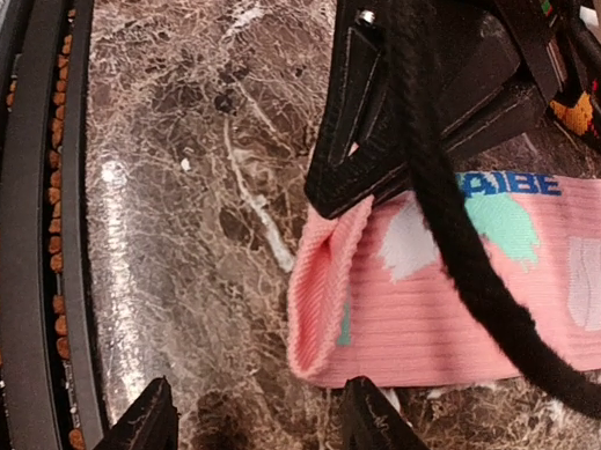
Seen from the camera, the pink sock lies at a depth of 4.9 in.
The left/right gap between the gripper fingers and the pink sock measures 1.5 in right.
